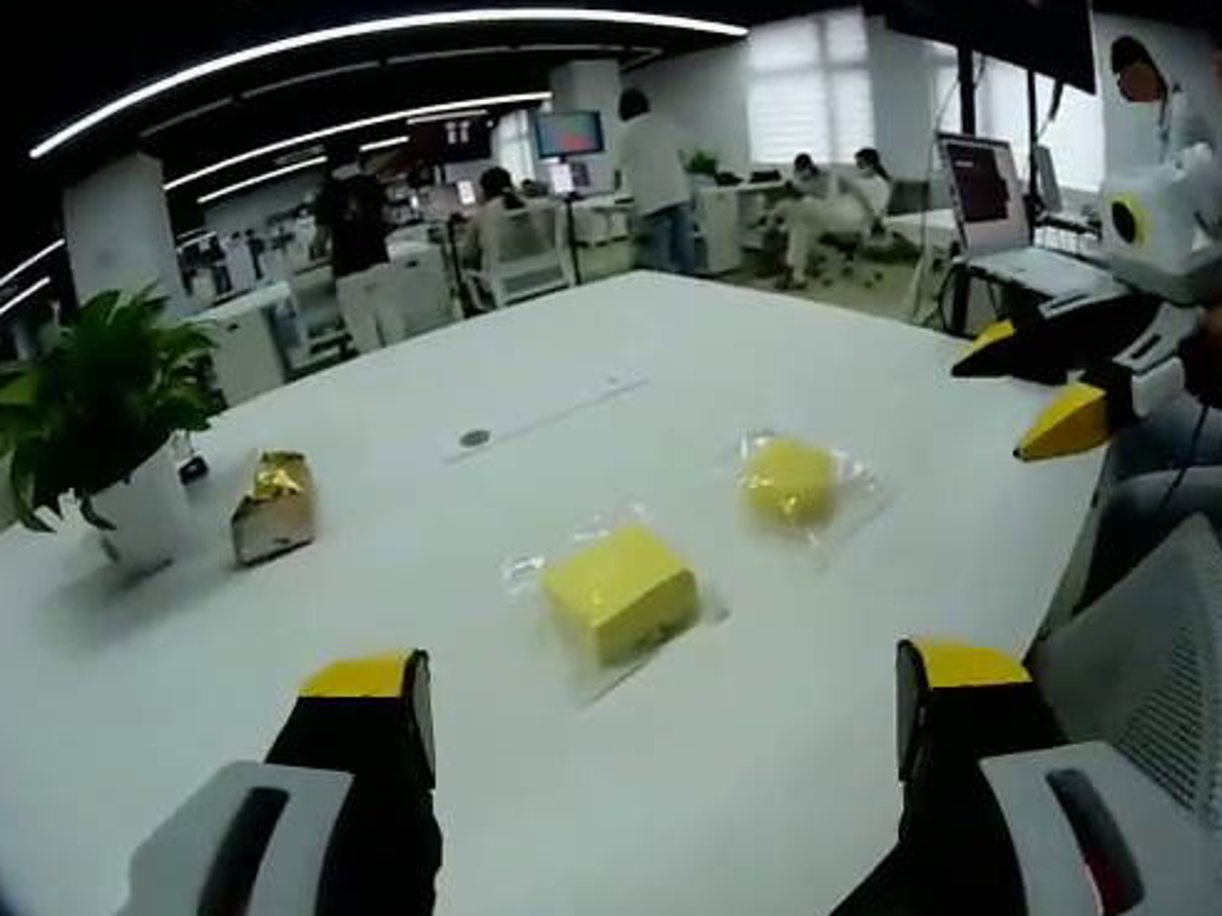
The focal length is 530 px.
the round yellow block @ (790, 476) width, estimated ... 7.7 centimetres
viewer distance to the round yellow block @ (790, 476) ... 43.7 centimetres
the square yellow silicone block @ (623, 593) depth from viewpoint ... 33.2 centimetres
